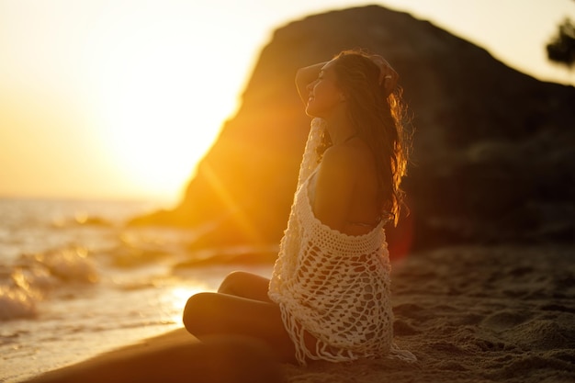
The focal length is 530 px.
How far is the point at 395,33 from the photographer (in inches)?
782

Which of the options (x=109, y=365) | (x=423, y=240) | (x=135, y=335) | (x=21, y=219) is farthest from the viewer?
(x=21, y=219)

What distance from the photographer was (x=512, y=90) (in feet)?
66.0

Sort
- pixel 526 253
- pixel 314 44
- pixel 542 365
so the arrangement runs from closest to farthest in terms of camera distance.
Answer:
pixel 542 365
pixel 526 253
pixel 314 44

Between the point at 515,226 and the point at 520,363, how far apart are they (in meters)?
10.1

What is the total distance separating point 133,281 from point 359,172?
7948mm

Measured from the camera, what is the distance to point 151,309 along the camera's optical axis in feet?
21.0

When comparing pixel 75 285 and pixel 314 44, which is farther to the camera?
pixel 314 44

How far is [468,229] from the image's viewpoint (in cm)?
1177

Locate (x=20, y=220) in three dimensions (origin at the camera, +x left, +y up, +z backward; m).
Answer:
(20.06, -2.21, -39.62)

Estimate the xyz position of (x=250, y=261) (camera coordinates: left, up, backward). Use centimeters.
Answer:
(81, -151, -1144)

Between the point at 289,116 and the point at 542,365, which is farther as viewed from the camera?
the point at 289,116

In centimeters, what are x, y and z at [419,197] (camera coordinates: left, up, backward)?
(-316, -15, -1265)

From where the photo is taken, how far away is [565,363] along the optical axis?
2705 millimetres

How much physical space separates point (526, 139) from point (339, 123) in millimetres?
16464

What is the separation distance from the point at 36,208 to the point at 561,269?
78.3 m

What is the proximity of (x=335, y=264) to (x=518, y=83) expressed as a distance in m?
20.1

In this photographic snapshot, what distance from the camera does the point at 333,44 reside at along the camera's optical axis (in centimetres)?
1608

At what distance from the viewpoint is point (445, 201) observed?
512 inches

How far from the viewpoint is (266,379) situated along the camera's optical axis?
2230 mm

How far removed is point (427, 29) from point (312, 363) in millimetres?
21615

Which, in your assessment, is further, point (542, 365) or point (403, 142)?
point (403, 142)

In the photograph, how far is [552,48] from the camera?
20.5m
